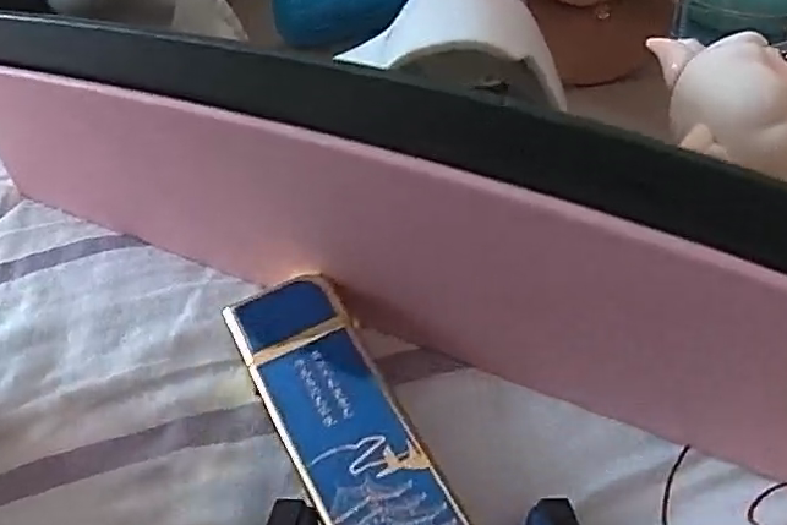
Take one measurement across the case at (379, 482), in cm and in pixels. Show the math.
True size ≈ 1.9 cm
Endpoints: (319, 516), (429, 456)
Apparent size = sqrt((429 - 319)^2 + (516 - 456)^2) = 125 px
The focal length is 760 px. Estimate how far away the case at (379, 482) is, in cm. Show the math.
Distance = focal length * true size / apparent size = 760 * 1.9 / 125 = 11.6 cm
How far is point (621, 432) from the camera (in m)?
0.130
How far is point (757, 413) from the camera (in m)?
0.110
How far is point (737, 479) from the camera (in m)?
0.122
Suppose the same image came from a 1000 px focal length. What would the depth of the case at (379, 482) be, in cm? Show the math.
Distance = focal length * true size / apparent size = 1000 * 1.9 / 125 = 15.2 cm
